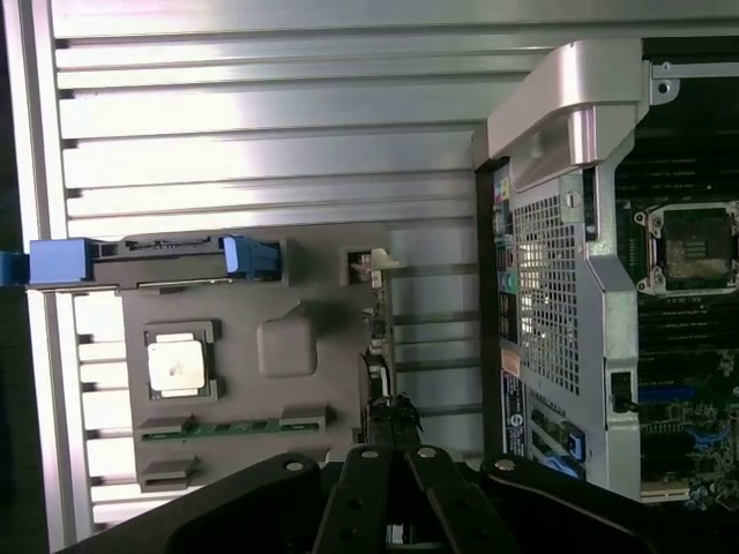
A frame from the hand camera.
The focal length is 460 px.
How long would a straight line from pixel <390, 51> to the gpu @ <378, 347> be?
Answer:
Approx. 23.9 cm
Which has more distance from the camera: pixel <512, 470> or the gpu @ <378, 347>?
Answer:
The gpu @ <378, 347>
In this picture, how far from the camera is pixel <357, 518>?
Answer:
Approx. 8.0 cm
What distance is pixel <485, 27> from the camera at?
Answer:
Approx. 36.7 cm
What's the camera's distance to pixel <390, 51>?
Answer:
Approx. 36.6 cm
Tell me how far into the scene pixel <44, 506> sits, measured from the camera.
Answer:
Approx. 37.2 cm
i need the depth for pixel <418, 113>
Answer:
Approx. 37.0 cm
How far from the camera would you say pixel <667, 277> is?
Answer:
Approx. 36.5 cm
